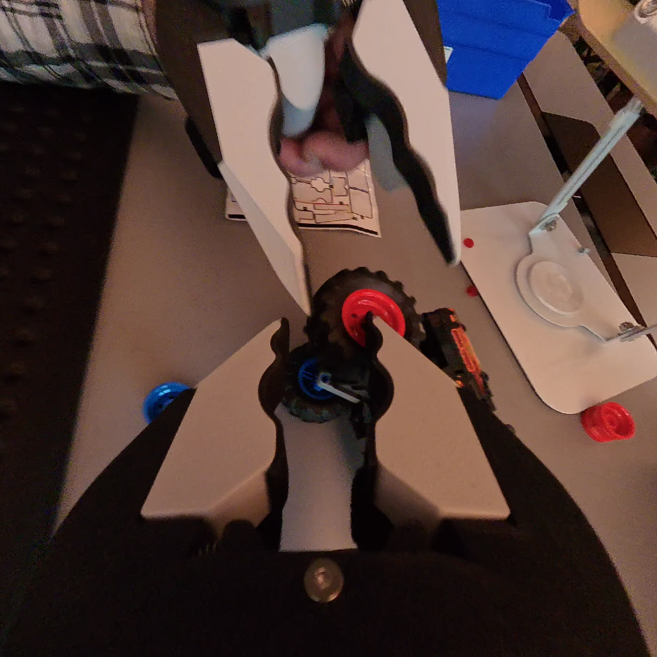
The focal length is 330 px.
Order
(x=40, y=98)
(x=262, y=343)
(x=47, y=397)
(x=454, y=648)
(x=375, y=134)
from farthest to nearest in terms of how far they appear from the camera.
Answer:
1. (x=40, y=98)
2. (x=47, y=397)
3. (x=375, y=134)
4. (x=262, y=343)
5. (x=454, y=648)

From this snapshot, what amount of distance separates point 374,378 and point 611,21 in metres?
0.298

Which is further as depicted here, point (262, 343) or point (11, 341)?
point (11, 341)

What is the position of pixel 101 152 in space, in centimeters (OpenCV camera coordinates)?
(-18.0, -13.7, 27.1)

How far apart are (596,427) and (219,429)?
320 mm

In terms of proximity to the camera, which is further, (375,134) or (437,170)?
(375,134)

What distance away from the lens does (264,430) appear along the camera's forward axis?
0.078m

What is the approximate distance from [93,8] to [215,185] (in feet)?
0.394

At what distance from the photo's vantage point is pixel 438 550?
0.208 feet

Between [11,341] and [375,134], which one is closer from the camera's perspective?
[375,134]

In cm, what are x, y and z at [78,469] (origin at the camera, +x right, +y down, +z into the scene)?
(-14.6, 8.4, 18.5)

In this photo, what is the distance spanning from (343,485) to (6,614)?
0.581ft

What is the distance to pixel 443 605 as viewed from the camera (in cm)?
4.4

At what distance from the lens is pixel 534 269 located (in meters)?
0.336

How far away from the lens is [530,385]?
28.6cm

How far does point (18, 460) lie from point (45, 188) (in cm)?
18.9

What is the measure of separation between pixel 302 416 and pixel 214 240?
167 millimetres

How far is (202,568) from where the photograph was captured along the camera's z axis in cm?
4.7

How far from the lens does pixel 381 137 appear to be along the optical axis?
0.159 meters

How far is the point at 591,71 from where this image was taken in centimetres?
205.4

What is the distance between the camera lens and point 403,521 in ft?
0.223

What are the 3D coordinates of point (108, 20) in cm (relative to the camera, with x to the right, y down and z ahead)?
(-14.0, -19.4, 22.5)

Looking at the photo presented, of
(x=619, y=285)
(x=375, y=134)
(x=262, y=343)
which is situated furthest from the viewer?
(x=619, y=285)
